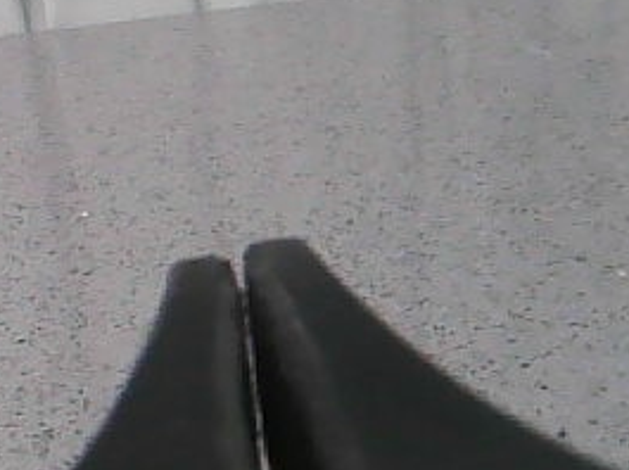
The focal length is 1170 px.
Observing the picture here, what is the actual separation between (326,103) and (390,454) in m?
0.545

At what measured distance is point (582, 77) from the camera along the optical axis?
0.618 m

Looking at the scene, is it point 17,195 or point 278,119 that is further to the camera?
point 278,119

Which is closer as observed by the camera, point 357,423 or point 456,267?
point 357,423

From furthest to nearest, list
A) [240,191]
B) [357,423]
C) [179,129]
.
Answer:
[179,129], [240,191], [357,423]

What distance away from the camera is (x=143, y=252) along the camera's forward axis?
460 mm

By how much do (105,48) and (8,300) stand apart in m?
0.320

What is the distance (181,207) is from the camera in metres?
0.498

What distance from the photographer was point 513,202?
19.30 inches

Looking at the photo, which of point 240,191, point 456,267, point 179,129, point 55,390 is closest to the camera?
point 55,390

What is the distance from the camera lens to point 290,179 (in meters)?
0.521

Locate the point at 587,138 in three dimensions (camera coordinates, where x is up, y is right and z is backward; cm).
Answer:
(4.4, 12.1, -54.8)

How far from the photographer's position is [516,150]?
0.541 meters

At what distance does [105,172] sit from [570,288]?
0.219 metres

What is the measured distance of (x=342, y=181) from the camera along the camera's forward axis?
0.519 m

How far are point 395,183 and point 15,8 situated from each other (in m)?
0.349

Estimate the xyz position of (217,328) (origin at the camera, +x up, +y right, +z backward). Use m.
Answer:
(-0.008, -0.008, -0.095)

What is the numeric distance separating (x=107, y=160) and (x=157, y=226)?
84mm

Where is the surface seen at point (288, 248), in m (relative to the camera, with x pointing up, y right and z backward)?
(-0.001, -0.002, -0.109)

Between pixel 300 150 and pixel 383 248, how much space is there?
0.111 meters

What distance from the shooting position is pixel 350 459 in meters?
0.077

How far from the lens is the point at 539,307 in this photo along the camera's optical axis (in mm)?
414

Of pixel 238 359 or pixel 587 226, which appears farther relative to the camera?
pixel 587 226
